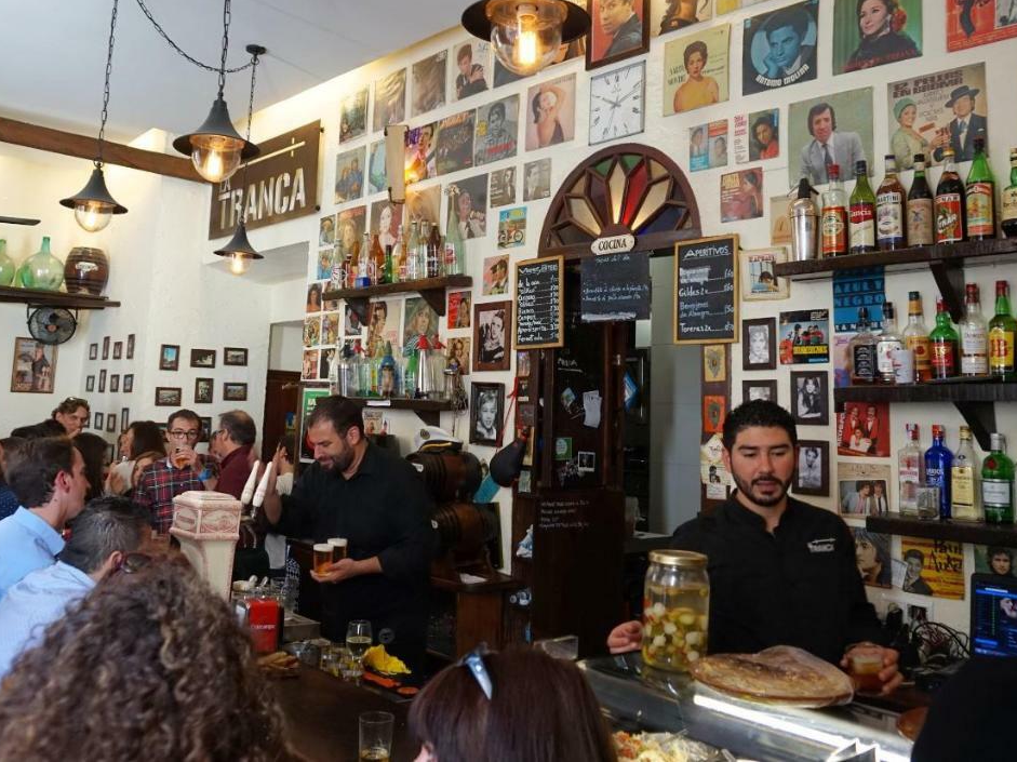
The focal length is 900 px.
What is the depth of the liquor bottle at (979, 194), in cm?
313.9
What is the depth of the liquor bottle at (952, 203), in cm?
320.1
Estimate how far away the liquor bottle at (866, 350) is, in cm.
342.8
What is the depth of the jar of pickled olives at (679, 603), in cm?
210.4
